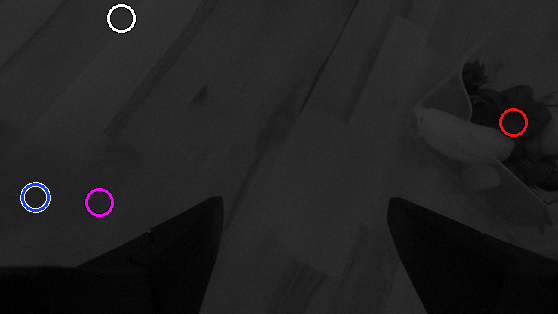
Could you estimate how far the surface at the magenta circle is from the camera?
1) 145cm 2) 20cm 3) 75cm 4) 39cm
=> 2) 20cm
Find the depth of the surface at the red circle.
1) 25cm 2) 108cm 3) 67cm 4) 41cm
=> 1) 25cm
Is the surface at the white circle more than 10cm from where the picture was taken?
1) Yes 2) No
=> 1) Yes
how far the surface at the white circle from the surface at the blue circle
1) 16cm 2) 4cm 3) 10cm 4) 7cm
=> 1) 16cm
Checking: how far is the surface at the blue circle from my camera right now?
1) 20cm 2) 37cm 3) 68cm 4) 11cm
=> 1) 20cm
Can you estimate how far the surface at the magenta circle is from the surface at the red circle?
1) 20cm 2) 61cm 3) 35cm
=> 3) 35cm
